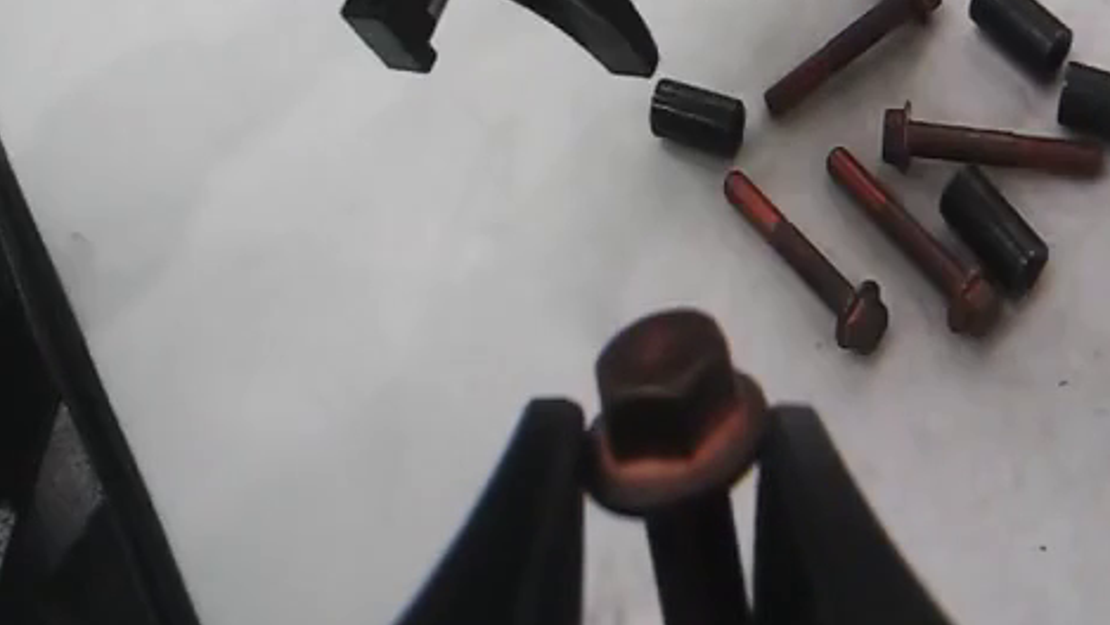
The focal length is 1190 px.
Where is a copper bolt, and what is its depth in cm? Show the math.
Position in the image: (910, 138)
Edge pixels: (883, 136), (1100, 145)
Apparent span = √((1100 - 883)² + (145 - 136)²) = 217 px
Actual span ≈ 6.7 cm
Depth = focal length × actual span / apparent span = 1190 × 6.7 / 217 = 36.7 cm
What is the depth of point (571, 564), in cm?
10.1
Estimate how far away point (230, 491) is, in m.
0.40
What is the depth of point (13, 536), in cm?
40.0
